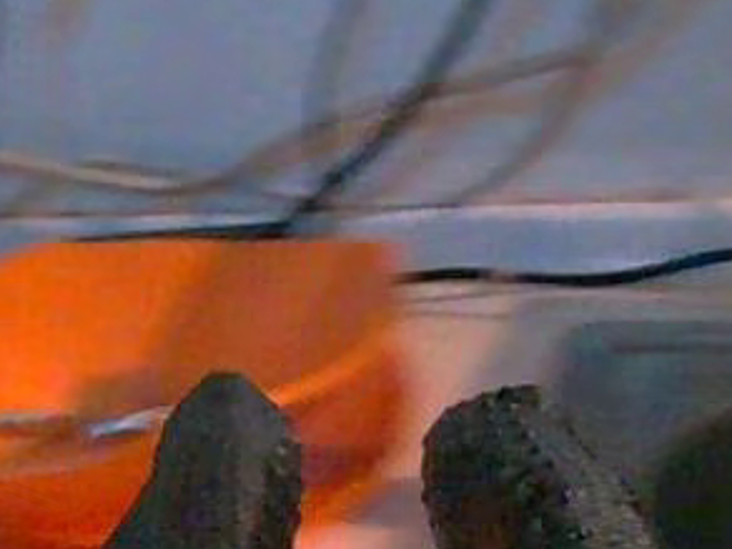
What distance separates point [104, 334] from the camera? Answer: 0.373 metres
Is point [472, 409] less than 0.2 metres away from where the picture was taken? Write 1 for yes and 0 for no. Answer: 1
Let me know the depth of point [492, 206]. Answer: 0.490 metres
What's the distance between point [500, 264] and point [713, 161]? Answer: 0.103 metres
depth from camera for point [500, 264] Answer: 0.484 metres
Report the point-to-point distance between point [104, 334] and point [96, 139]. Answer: 0.184 metres
